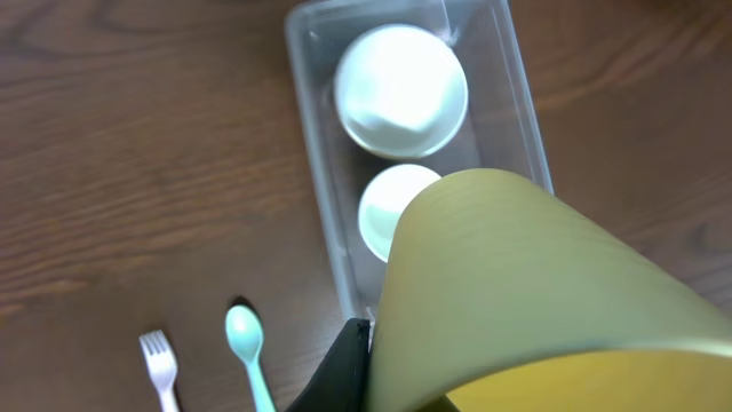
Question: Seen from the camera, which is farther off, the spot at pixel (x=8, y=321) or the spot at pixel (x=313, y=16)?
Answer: The spot at pixel (x=8, y=321) is further.

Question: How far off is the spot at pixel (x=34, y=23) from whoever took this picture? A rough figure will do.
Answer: Its depth is about 369mm.

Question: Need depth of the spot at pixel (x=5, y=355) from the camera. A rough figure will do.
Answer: Its depth is about 350mm.

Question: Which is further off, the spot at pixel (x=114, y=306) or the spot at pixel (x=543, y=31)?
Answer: That would be the spot at pixel (x=543, y=31).

